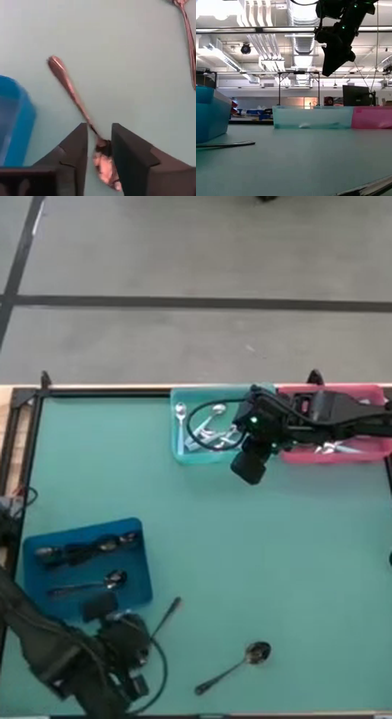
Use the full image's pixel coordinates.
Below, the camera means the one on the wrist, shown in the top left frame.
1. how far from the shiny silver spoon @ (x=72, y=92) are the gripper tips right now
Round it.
approximately 4in
